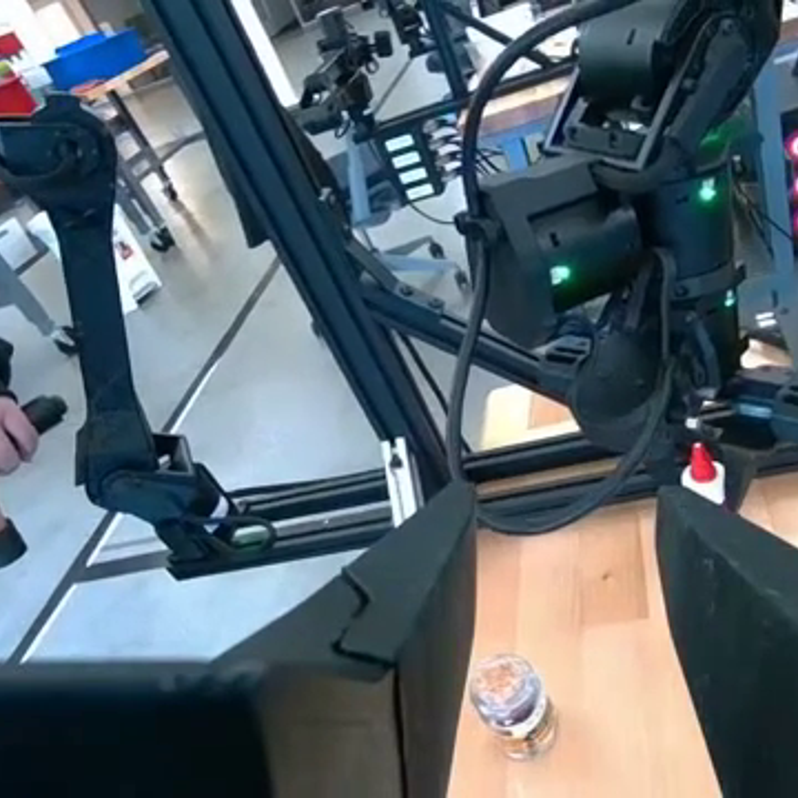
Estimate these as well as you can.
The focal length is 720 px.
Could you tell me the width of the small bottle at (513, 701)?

3.9cm

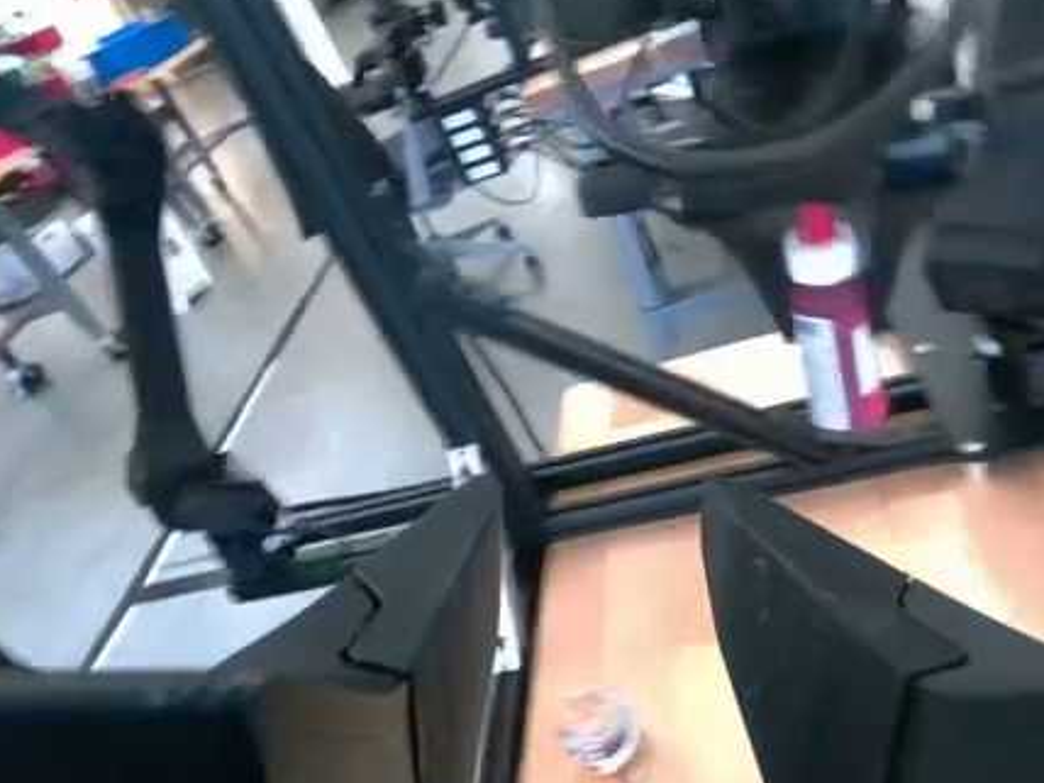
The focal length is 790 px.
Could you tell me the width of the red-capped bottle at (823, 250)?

2.9cm

